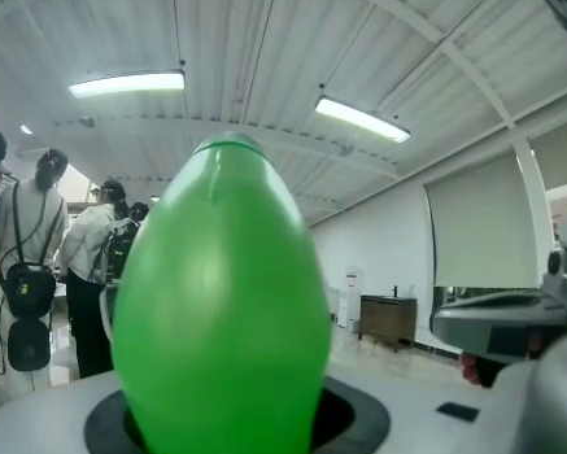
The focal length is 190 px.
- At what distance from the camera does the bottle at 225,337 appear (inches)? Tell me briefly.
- It's 1.5 in away.
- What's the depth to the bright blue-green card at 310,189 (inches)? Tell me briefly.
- I can't spot any bright blue-green card.
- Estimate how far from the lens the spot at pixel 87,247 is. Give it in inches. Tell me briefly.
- Approximately 31.3 in.
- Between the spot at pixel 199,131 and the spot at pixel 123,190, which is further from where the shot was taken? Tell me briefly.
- The spot at pixel 199,131 is deeper.
